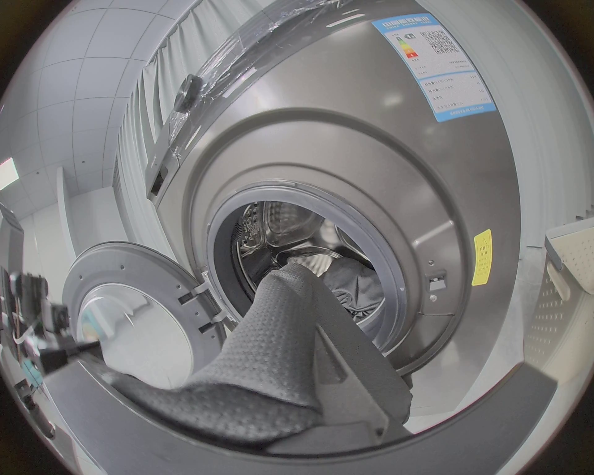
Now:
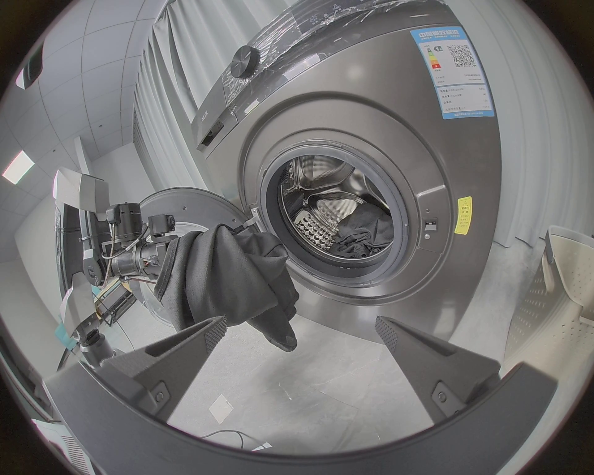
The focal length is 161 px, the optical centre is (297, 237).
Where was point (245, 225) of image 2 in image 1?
[194, 293]
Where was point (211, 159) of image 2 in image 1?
[161, 210]
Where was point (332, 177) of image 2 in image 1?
[301, 230]
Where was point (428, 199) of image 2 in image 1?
[431, 246]
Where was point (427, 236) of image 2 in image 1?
[433, 297]
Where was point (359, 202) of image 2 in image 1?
[334, 257]
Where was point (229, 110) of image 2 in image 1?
[171, 152]
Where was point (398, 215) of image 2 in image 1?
[390, 276]
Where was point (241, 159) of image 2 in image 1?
[186, 211]
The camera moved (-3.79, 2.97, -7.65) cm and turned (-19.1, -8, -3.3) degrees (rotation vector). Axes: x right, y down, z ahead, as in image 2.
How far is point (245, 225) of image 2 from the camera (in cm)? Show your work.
In image 1: (194, 293)
Lens distortion: too large to triangulate
Depth by eye ≈ 40.9 cm
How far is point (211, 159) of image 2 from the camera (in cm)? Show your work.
In image 1: (161, 210)
Lens distortion: too large to triangulate
Depth by eye ≈ 38.9 cm
